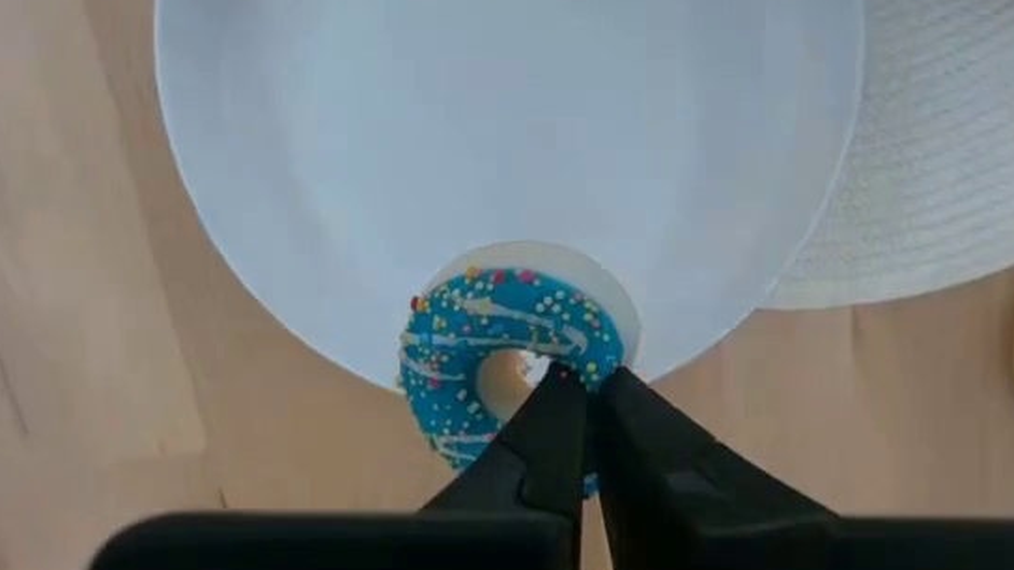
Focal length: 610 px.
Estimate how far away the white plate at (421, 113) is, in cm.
18.0
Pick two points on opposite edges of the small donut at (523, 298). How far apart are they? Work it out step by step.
Real size ≈ 4.2 cm
Edges: (405, 396), (608, 274)
Apparent size = sqrt((608 - 405)^2 + (396 - 274)^2) = 237 px
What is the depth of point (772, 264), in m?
0.18
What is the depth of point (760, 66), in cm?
18.1
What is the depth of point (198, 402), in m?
0.22
